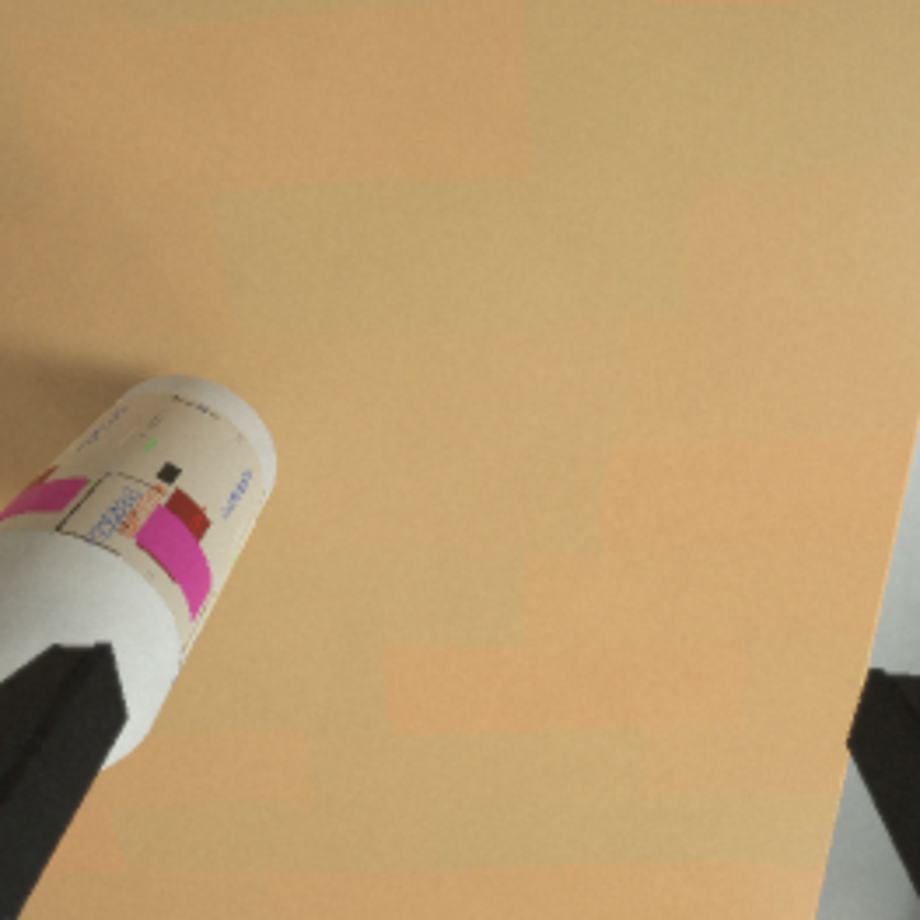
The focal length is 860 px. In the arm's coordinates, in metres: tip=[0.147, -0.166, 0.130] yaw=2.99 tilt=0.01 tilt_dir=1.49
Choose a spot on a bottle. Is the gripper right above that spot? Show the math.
Bottle: pixel (85, 568)
Where the gripper would land: (497, 359)
Error right in the picture ≈ -0.081 m
Error up in the picture ≈ -0.011 m
Picture right, in the arm's axes = (cos(yaw), sin(yaw)) = (cos(2.99), sin(2.99)) = (-0.989, 0.151)
Picture up, in the arm's axes = (-sin(yaw), cos(yaw)) = (-0.151, -0.989)
Move = error right · picture right + error up · picture up = -0.081 · (-0.989, 0.151) + (-0.011) · (-0.151, -0.989) = (0.082, -0.001) m
Target = tip + move = (0.147, -0.166) + (0.082, -0.001) = (0.229, -0.167) m
Length of the move = √(0.082² + (-0.001)²) = 0.082 m
Lined up (within 0.02 m)? 0.082 ≥ 0.02, so no
